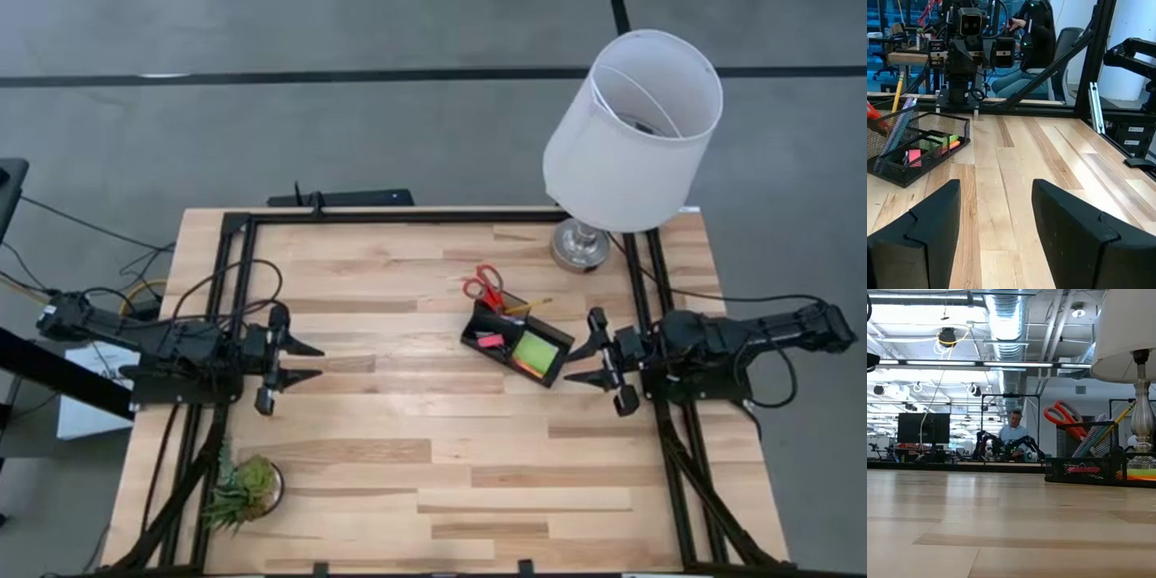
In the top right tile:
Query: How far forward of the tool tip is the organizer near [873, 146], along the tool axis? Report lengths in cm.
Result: 30.6
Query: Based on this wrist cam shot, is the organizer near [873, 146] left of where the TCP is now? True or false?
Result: true
